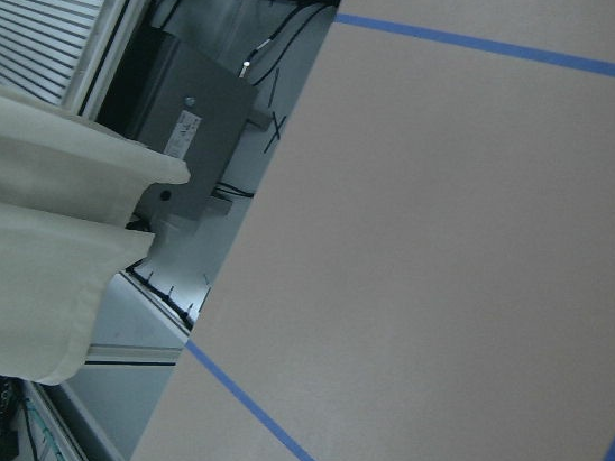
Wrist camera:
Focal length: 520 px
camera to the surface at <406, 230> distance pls 18.0in or so.
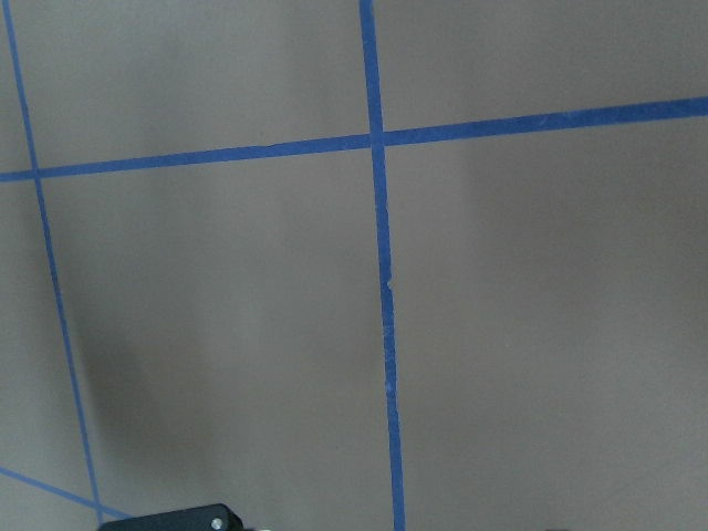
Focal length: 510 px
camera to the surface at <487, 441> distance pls 14.4in or so.
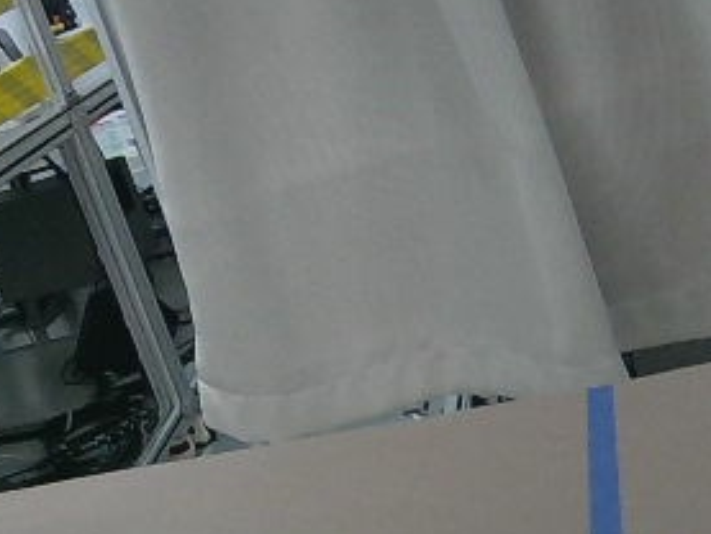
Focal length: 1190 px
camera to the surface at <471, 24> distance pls 37.1in or so.
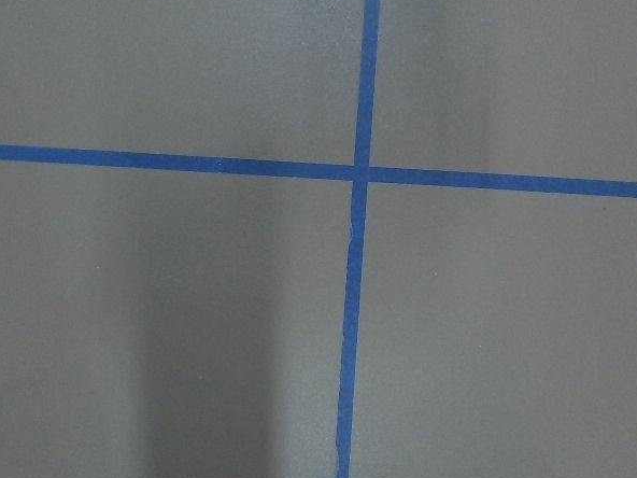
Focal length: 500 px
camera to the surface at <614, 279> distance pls 12.8in or so.
